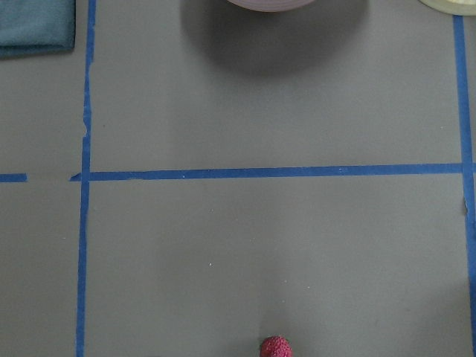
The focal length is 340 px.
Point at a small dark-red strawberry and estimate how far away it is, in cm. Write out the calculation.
Position in the image: (274, 346)
Opposite edges: (259, 346), (289, 346)
Span in pixels = 289 − 259 = 30 px
Real span ≈ 2.9 cm
Distance = focal length × real span / span in pixels = 340 × 2.9 / 30 = 32.9 cm
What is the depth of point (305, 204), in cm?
35.4
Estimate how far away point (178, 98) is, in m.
0.38
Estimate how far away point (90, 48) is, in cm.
39.6
